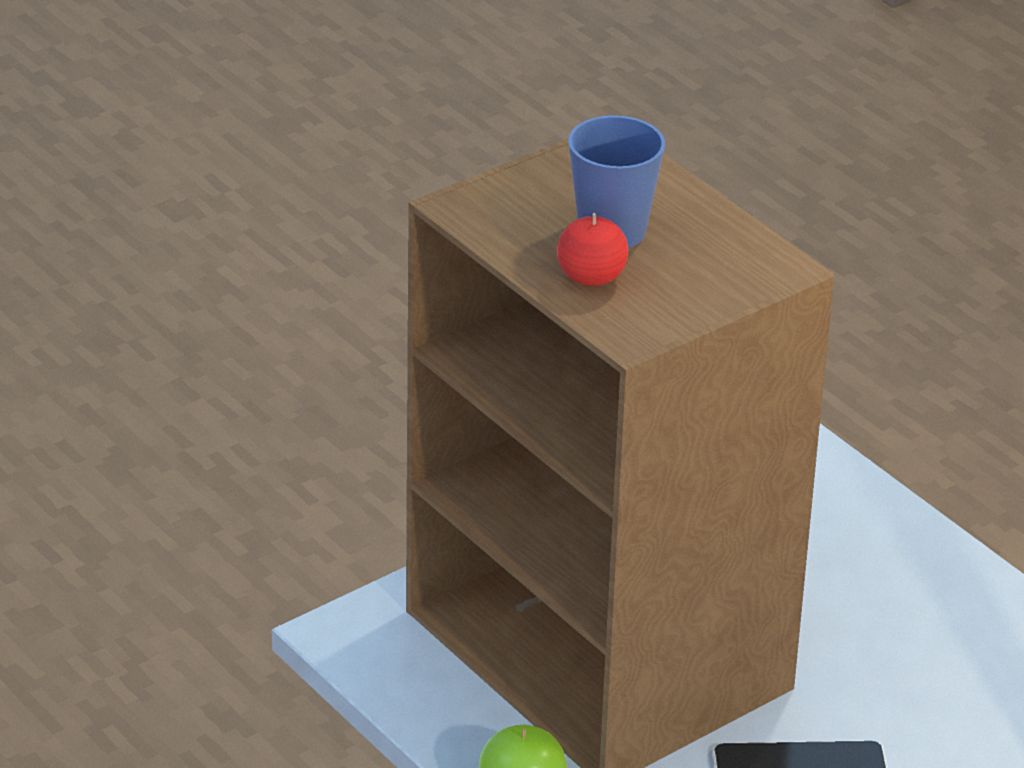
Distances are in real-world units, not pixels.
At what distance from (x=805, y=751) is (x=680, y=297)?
0.489 meters

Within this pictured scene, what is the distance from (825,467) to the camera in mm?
3525

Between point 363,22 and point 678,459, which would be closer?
point 678,459

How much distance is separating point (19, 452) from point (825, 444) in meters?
1.418

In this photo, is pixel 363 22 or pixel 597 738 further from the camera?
pixel 363 22

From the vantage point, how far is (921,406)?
4712mm

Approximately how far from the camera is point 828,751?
125.00 inches

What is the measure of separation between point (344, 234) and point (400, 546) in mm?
711

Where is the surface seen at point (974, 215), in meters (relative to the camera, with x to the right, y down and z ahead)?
(0.680, -0.248, 5.086)

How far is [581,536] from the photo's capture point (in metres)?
3.171

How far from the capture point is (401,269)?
494.2 centimetres

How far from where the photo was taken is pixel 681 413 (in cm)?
293.1

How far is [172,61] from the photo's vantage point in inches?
211.68

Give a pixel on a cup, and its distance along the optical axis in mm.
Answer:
(616,171), 2931 mm

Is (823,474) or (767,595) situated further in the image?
(823,474)

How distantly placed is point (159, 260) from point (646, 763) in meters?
1.962

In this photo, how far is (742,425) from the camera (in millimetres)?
2994

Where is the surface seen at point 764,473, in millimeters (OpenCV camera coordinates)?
(223, 79, 3050)
